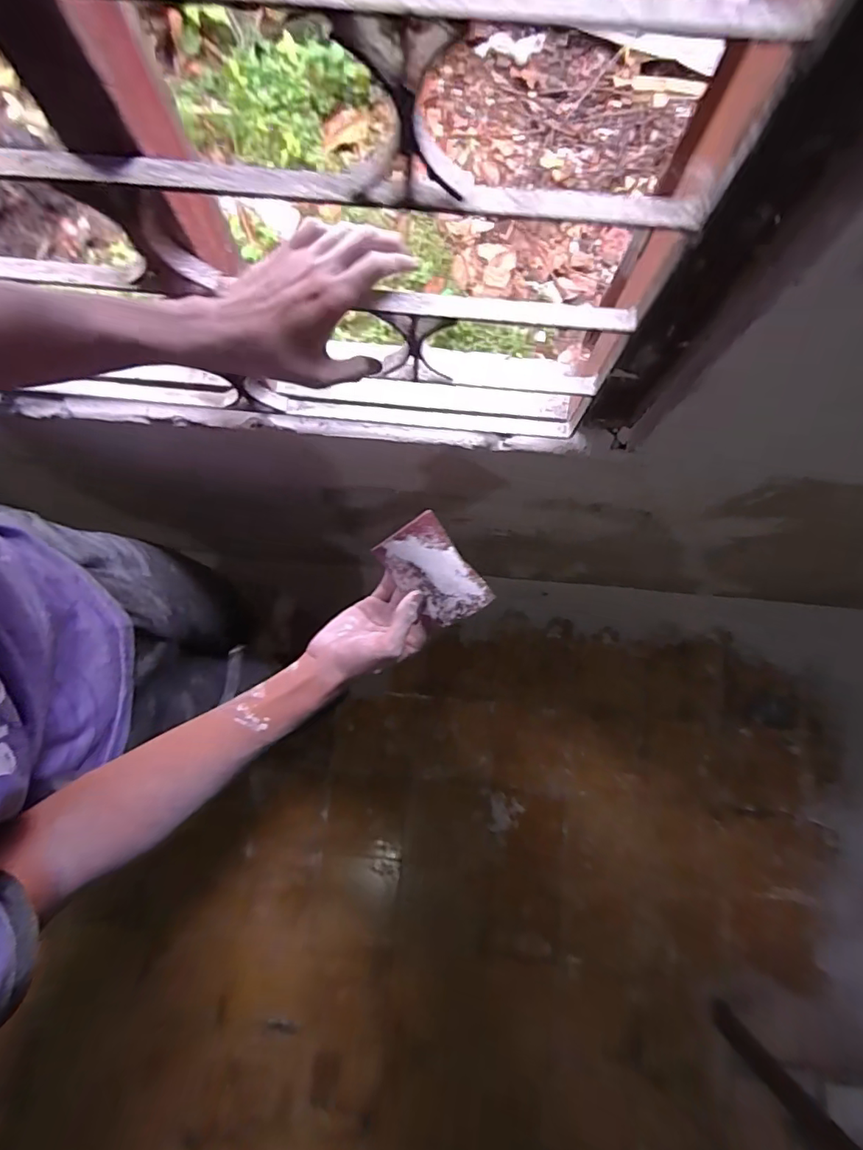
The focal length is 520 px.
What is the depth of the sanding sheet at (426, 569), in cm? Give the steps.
Opposite edges: (398, 529), (465, 618)
Physical size ≈ 10.3 cm
Size in pixels = √((465 - 398)² + (618 - 529)²) = 111 px
Depth = focal length · physical size / size in pixels = 520 · 10.3 / 111 = 48.3 cm
